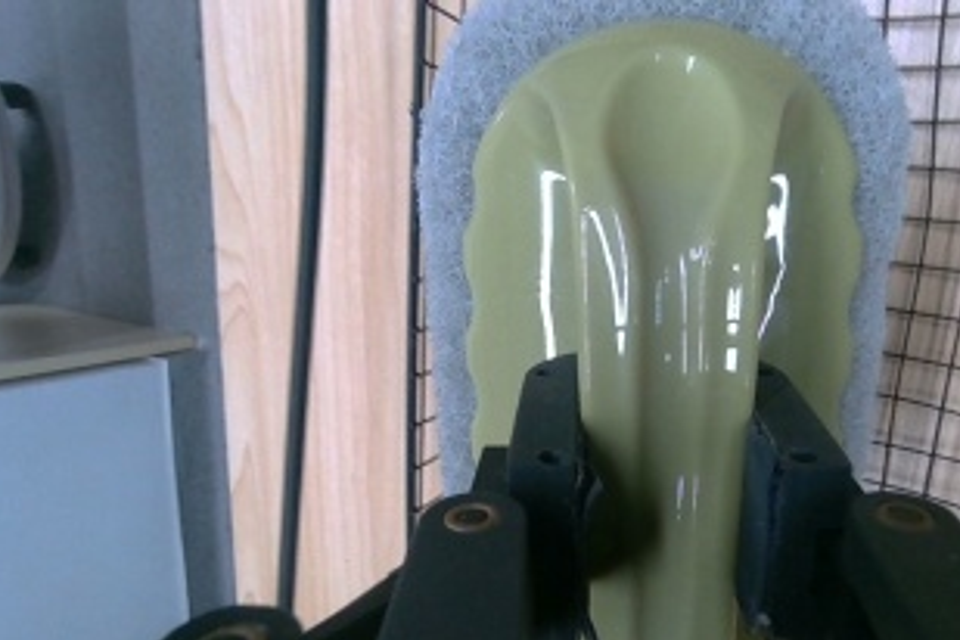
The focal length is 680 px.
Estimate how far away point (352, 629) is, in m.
0.068
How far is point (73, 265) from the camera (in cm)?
146.3
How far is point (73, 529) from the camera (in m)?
1.138
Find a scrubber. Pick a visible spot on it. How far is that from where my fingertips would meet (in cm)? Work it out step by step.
Where the fingertips would meet: at (639, 417), depth ≈ 11.4 cm
Scrubber: at (666, 138), depth ≈ 7.8 cm
Forward = object depth − fingertip depth = 7.8 − 11.4 = -3.6 cm
Right of the fingertips ≈ 0.0 cm
Down from the fingertips ≈ -3.5 cm
Distance = √(forward² + right² + down²) = √((-3.6)² + 0.0² + (-3.5)²) = 5.0 cm
